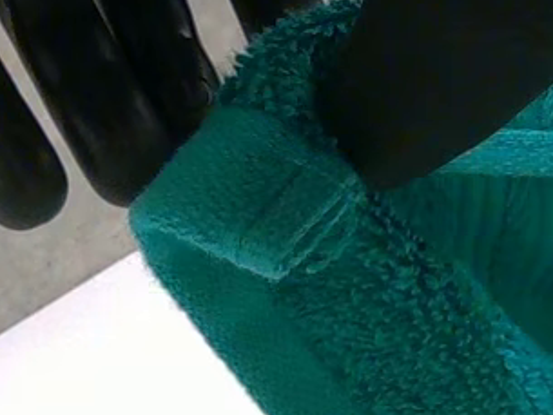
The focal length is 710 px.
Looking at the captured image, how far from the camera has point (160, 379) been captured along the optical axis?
0.44 metres

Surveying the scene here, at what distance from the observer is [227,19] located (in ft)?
2.32

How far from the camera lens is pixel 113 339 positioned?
0.53 m

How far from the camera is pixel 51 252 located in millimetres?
661

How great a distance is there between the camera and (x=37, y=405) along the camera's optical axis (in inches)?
18.92

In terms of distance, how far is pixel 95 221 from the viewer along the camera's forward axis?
2.219 ft

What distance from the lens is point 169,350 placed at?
0.47 m

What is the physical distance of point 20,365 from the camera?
0.56 meters

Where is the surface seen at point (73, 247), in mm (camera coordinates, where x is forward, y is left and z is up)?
(670, 196, -38)

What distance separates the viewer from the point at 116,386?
45.6cm
